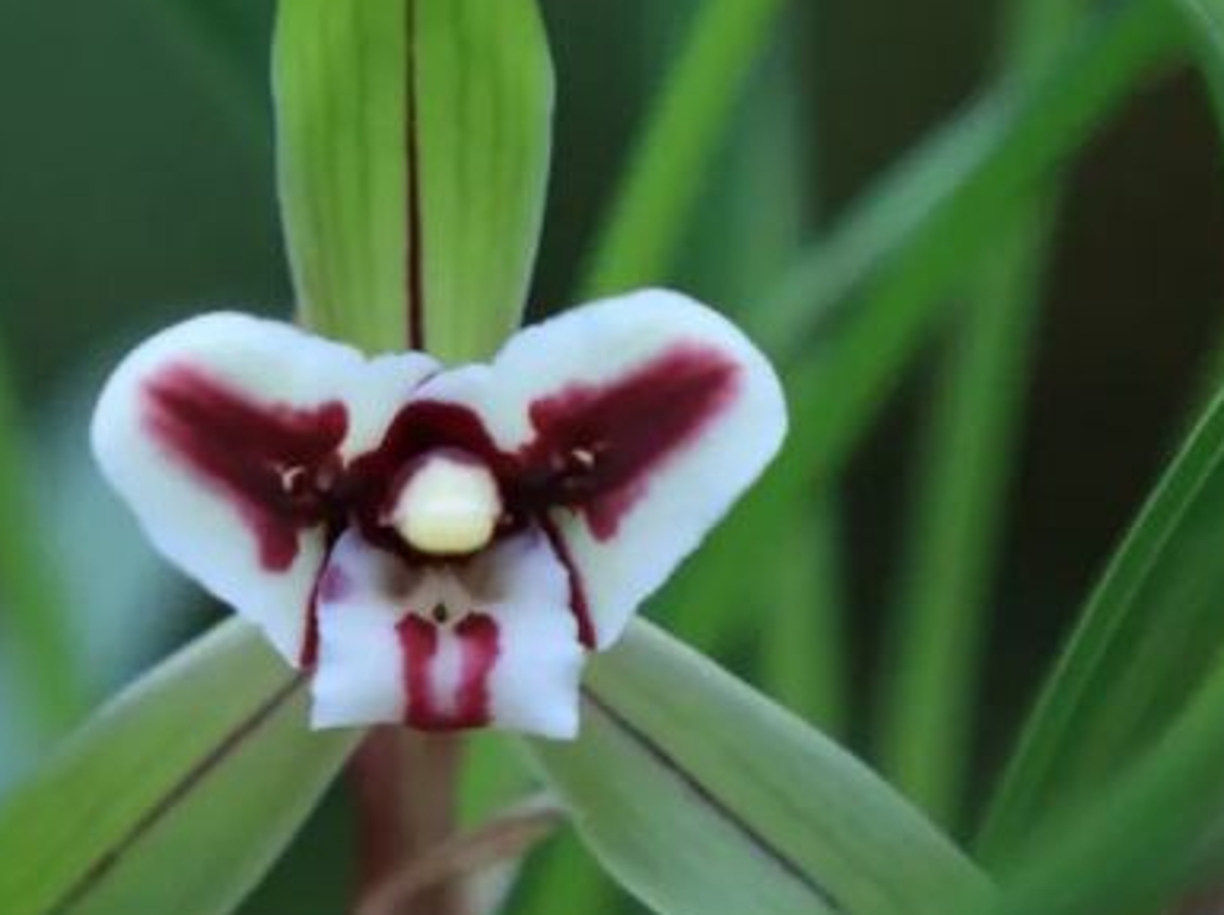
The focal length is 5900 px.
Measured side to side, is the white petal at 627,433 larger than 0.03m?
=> no
